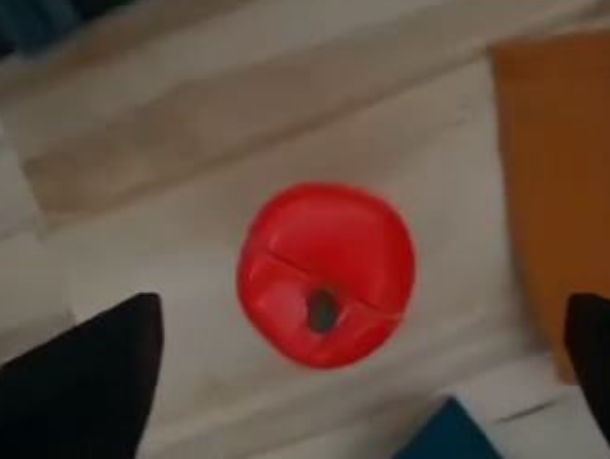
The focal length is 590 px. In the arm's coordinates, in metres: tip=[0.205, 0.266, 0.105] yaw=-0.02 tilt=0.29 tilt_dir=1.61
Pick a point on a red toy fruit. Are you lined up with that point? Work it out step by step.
Red toy fruit: pixel (329, 262)
Where the gripper would land: (354, 277)
Gap right in the image ≈ -0.007 m
Gap up in the image ≈ 0.005 m
Image right, in the arm's axes = (cos(yaw), sin(yaw)) = (cos(-0.02), sin(-0.02)) = (1.000, -0.020)
Image up, in the arm's axes = (-sin(yaw), cos(yaw)) = (0.020, 1.000)
Move = gap right × image right + gap up × image up = -0.007 × (1.000, -0.020) + 0.005 × (0.020, 1.000) = (-0.007, 0.005) m
Target = tip + move = (0.205, 0.266) + (-0.007, 0.005) = (0.198, 0.271) m
Length of the move = √((-0.007)² + 0.005²) = 0.009 m
Lined up (within 0.02 m)? 0.009 < 0.02, so yes
